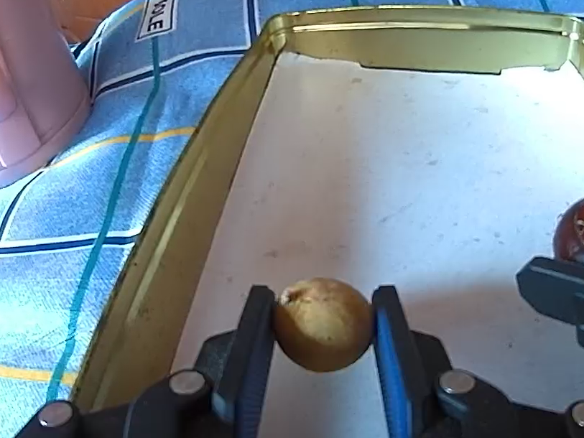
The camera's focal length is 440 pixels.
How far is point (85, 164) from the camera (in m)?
0.24
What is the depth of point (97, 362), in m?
0.10
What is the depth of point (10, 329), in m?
0.16
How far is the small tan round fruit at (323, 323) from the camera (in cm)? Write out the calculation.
Physical size ≈ 2.4 cm
Edges: (323, 277), (323, 373)
Size in pixels = 373 - 277 = 96 px
Depth = focal length * physical size / size in pixels = 440 * 2.4 / 96 = 11.0 cm
